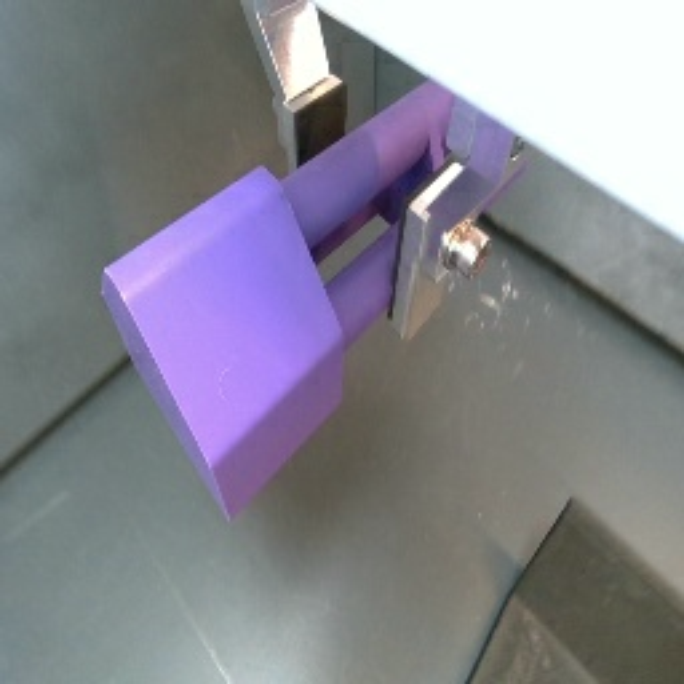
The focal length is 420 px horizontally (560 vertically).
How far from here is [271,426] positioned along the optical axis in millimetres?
108

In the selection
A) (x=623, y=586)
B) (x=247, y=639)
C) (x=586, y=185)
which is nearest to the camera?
(x=623, y=586)

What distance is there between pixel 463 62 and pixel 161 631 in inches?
7.69

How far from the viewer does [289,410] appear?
0.111 meters

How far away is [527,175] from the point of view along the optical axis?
0.269 m

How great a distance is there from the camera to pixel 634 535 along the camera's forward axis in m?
0.197

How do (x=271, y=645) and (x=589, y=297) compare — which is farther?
(x=589, y=297)

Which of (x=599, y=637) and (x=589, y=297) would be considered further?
(x=589, y=297)

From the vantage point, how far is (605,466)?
0.698 ft

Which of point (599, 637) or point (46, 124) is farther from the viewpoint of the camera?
point (46, 124)

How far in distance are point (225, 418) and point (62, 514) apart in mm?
158

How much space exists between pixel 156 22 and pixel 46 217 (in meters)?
0.102

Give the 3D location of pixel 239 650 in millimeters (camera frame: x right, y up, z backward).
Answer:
(-40, -98, -177)

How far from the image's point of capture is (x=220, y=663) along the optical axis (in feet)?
0.574

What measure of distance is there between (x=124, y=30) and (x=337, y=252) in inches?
6.02

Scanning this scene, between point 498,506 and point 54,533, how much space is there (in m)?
0.215

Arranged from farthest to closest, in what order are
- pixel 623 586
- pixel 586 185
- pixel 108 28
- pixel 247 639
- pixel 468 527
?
pixel 586 185, pixel 108 28, pixel 468 527, pixel 247 639, pixel 623 586

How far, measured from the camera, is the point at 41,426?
0.700ft

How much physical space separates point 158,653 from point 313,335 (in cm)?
13.8

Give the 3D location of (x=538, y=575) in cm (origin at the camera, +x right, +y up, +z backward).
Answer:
(8.6, -7.3, -17.4)

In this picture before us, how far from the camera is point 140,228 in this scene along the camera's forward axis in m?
0.235

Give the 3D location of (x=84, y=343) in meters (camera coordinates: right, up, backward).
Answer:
(-0.134, 0.001, -0.222)

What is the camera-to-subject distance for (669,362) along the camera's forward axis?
0.240 meters
